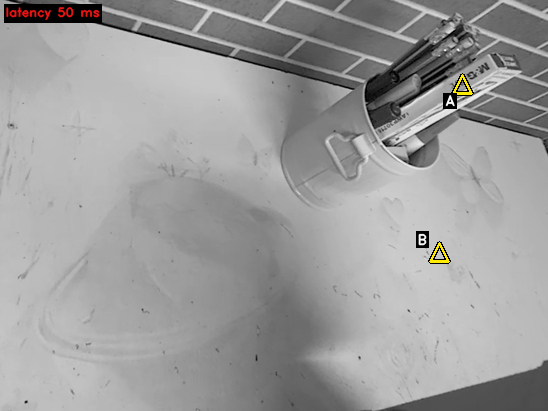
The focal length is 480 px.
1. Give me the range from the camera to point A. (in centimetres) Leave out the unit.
44.1
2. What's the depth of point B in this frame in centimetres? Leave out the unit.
66.9
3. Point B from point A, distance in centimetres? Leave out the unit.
27.3
